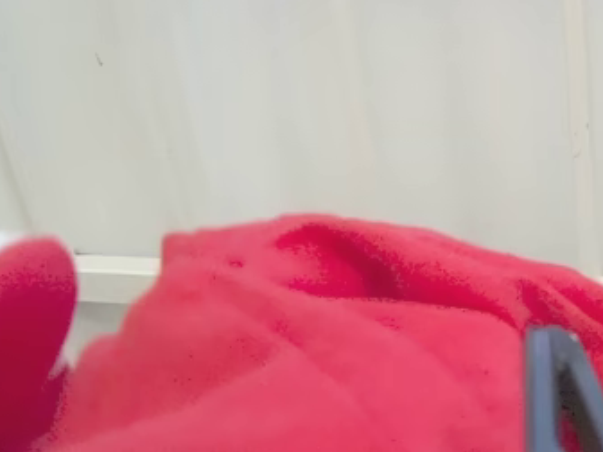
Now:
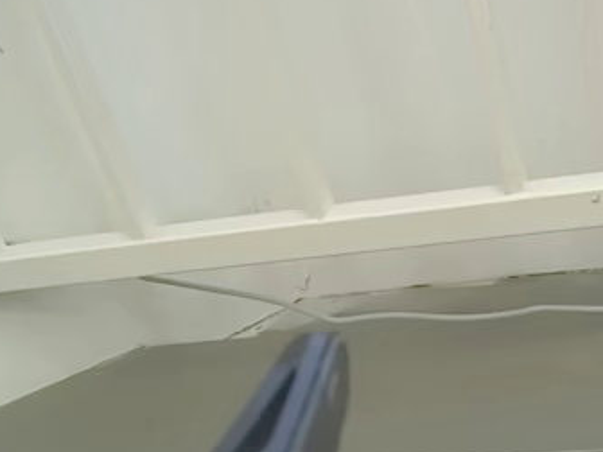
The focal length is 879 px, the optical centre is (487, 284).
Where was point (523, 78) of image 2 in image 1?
out of view
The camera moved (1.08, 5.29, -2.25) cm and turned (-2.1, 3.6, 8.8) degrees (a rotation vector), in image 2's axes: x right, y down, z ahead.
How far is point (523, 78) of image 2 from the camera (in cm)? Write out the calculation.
Match in image 1: out of view, so can't triangulate
Depth ≈ 101.0 cm
